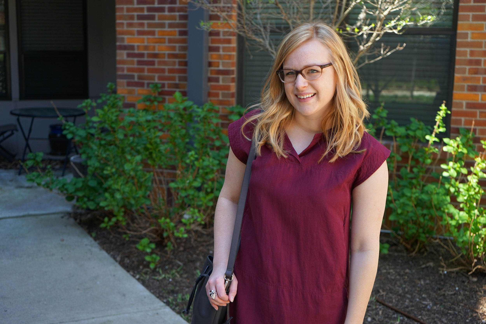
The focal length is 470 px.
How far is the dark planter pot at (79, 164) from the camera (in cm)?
499.2
